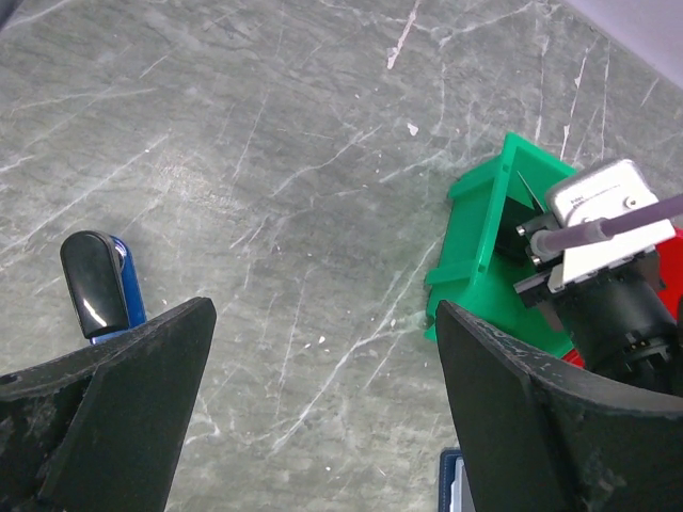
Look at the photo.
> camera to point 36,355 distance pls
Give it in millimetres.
The depth is 280 millimetres.
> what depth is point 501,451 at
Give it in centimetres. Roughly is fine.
9 centimetres or so.
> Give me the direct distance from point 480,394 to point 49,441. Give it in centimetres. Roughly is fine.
Around 9 centimetres.
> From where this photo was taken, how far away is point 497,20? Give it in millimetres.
Around 475 millimetres.
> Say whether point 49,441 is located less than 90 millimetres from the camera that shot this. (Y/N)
Y
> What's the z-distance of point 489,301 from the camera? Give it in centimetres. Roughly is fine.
About 41 centimetres.
